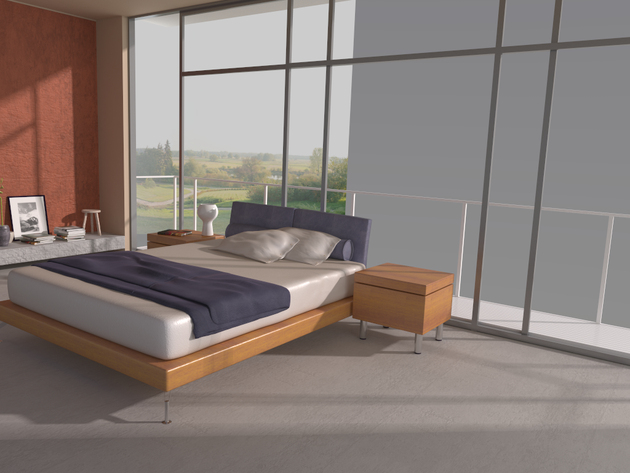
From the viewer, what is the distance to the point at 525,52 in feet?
14.4

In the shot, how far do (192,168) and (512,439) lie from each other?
73.5 ft

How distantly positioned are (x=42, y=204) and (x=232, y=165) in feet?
57.7

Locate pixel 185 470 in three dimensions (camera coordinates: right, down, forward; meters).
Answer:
(-0.61, 1.11, 2.58)

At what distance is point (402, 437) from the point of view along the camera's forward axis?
2.97m

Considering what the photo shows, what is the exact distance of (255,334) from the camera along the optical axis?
11.8ft

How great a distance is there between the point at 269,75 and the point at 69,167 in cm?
1807

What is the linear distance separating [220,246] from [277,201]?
2031 cm

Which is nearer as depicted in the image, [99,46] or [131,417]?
[131,417]

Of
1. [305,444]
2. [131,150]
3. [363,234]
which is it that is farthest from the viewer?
[131,150]

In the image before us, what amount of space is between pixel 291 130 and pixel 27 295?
71.3ft

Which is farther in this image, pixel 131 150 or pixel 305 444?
pixel 131 150

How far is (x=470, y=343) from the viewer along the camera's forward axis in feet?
14.8

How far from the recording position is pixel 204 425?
3003mm

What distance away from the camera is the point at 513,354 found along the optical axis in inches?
170

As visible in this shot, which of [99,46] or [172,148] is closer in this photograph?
[99,46]

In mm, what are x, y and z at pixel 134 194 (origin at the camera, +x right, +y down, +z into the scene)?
(-2491, -573, 7527)

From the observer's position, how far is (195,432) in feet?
9.63

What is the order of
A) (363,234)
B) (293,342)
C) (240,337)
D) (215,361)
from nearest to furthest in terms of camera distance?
1. (215,361)
2. (240,337)
3. (293,342)
4. (363,234)

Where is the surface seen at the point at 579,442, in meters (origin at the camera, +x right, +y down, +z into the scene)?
(1.45, 1.13, 2.99)

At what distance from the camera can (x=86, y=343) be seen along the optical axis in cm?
340

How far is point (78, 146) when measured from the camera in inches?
292

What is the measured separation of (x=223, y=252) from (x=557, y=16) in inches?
134
